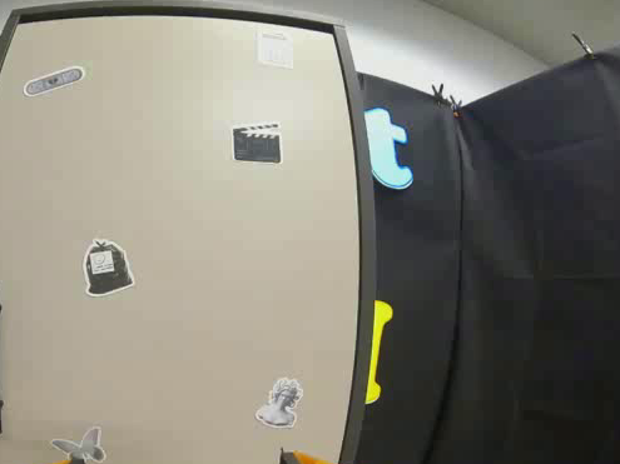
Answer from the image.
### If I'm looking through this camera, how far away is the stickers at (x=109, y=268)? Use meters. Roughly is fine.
0.27m.

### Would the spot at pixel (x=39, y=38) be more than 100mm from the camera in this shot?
Yes.

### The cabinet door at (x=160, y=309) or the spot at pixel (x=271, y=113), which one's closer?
The cabinet door at (x=160, y=309).

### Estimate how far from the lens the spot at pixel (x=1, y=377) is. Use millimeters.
215mm.

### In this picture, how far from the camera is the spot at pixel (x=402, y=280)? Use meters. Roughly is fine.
0.97m.

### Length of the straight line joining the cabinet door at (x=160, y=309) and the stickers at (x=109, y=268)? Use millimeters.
53mm.

